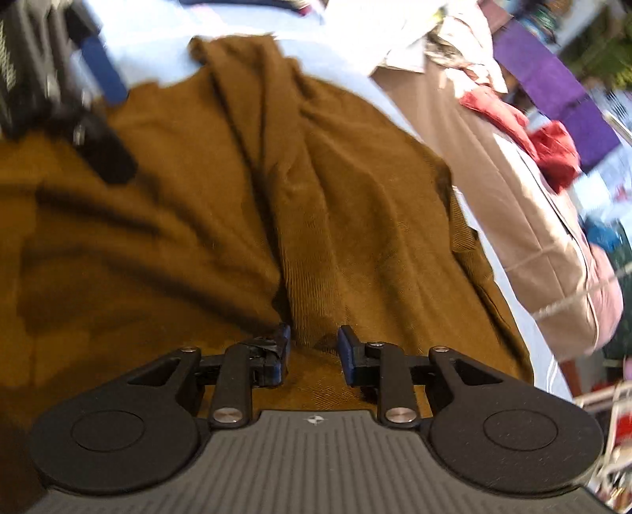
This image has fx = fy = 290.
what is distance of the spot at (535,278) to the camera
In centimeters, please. 81.1 cm
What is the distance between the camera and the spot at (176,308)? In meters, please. 0.146 m
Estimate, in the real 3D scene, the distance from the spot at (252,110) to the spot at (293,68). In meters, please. 0.102 m
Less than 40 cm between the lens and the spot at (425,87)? no
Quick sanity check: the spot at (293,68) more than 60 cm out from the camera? no
